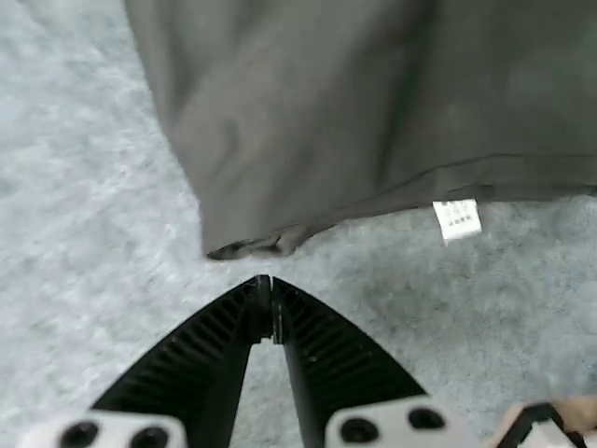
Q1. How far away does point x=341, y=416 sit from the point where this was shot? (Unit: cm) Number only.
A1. 7.4

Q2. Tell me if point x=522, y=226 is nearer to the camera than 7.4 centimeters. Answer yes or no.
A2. no

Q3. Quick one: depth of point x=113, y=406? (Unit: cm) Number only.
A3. 8.1

